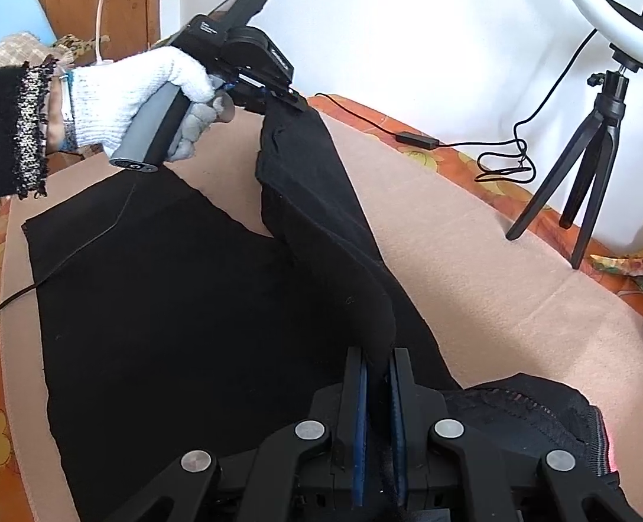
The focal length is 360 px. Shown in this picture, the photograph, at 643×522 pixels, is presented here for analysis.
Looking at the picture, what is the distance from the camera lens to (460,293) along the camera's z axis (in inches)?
11.29

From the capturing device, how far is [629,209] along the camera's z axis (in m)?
0.310

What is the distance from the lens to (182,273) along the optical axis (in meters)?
0.283

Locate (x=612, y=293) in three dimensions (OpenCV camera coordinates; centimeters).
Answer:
(30.0, 3.4, 28.8)

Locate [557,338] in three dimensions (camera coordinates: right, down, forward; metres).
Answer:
(0.194, 0.065, 0.251)

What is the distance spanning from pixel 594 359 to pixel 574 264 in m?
0.123

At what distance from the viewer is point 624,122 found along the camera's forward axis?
0.276 meters

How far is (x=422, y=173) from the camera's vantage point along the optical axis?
43.0cm

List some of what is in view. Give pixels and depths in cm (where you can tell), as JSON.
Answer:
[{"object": "waistband", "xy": [535, 407]}, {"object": "peach blanket", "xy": [487, 260], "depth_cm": 31.8}, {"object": "tripod", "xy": [606, 130], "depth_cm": 23.9}]

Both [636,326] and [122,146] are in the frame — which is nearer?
[122,146]

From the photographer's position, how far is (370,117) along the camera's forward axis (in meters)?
0.574

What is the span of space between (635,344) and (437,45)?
1.532ft

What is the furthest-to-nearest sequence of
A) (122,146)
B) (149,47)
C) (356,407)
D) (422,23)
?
(149,47)
(422,23)
(122,146)
(356,407)

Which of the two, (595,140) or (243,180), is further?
(243,180)

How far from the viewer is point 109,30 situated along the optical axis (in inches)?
42.25

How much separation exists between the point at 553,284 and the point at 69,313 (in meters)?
0.435

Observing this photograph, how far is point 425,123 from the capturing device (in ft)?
1.746

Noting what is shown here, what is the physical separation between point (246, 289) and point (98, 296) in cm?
13.1
